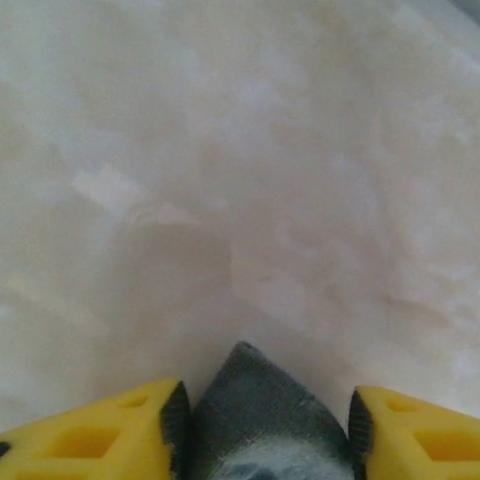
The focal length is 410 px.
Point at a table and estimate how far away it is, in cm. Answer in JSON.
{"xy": [250, 157], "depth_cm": 10.0}
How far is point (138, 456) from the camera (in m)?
0.062
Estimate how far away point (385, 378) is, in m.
0.106
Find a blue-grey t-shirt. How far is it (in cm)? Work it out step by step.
Location: (260, 429)
Opposite edges: (189, 421), (338, 421)
Size in the image = 338 - 189 = 149 px
True size ≈ 3.1 cm
Distance from the camera = focal length * true size / size in the image = 410 * 3.1 / 149 = 8.5 cm
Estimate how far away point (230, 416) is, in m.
0.084
